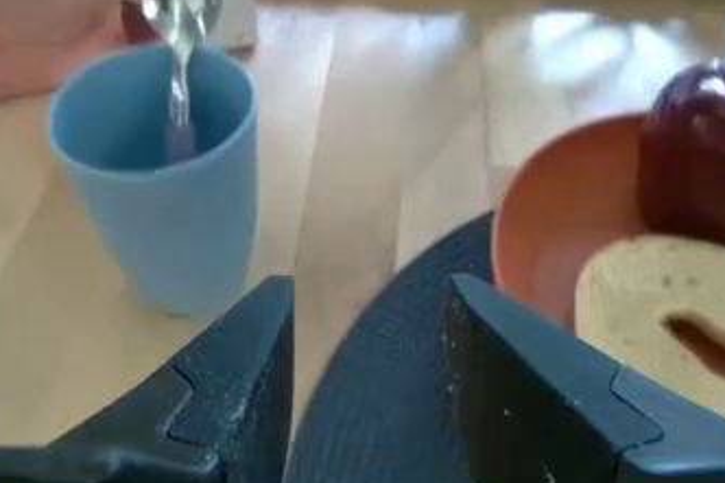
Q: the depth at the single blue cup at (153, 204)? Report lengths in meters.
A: The single blue cup at (153, 204) sits about 0.249 meters away.
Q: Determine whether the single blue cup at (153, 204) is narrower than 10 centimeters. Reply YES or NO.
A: YES
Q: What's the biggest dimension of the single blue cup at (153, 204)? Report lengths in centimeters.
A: My estimate is 10.9 centimeters.
